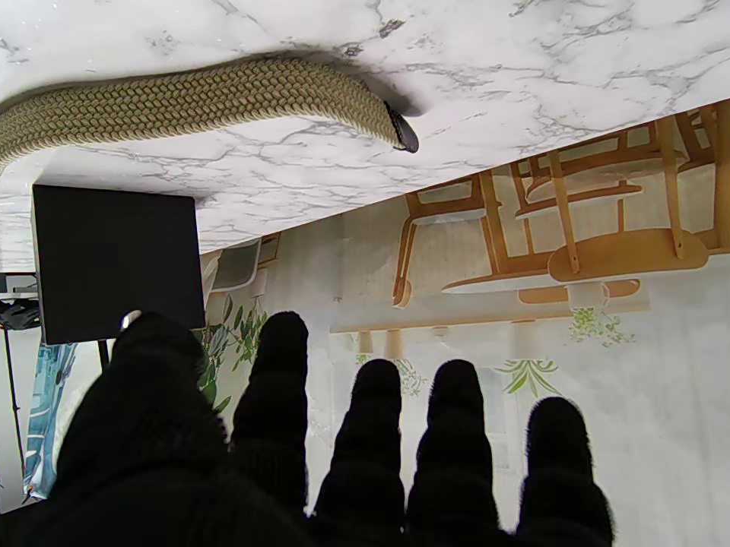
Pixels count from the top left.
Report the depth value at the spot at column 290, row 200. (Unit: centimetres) Estimated at 50.6 cm.
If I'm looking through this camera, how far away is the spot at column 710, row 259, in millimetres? 511 mm, roughly.
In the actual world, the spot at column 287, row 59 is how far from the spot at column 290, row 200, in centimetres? That's roughly 28.4 cm.
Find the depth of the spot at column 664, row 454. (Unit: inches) About 19.7 in.
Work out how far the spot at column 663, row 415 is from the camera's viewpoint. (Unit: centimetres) It's roughly 50.7 cm from the lens.
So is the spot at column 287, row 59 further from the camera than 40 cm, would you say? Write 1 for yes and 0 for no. 0
